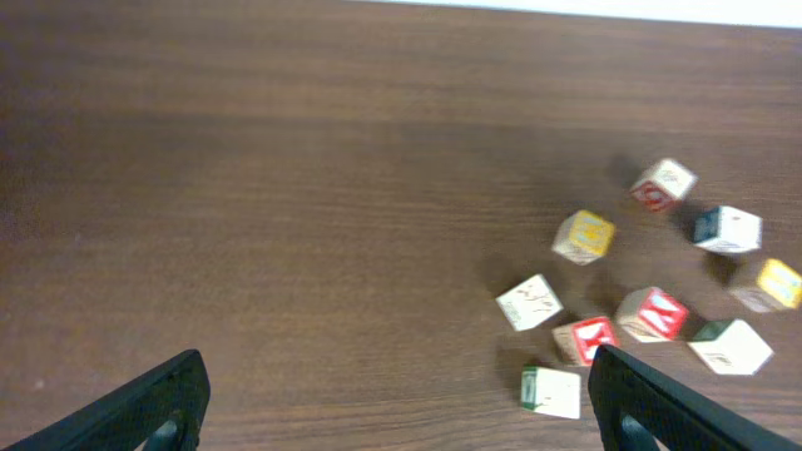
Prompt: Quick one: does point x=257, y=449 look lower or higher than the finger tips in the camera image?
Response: lower

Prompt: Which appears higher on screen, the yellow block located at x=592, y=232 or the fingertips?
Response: the yellow block located at x=592, y=232

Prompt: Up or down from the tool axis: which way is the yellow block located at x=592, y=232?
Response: down

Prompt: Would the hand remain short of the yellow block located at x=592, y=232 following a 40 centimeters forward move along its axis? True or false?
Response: false

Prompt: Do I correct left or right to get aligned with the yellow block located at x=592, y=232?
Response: right

